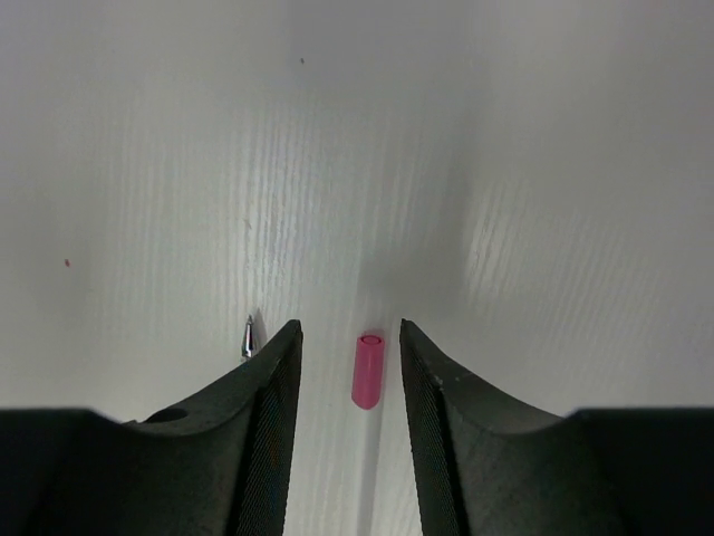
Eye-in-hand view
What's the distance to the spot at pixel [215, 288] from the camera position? roughly 7.8in
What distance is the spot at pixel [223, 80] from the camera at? roughly 6.9in
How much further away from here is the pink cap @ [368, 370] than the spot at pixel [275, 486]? roughly 3.7in
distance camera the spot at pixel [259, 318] roughly 7.8in
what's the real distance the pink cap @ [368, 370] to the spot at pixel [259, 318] roughly 2.1in
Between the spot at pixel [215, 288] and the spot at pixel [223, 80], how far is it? roughly 3.5in
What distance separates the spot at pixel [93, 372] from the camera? roughly 8.7in
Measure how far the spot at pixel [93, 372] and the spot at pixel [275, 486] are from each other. roughly 6.7in
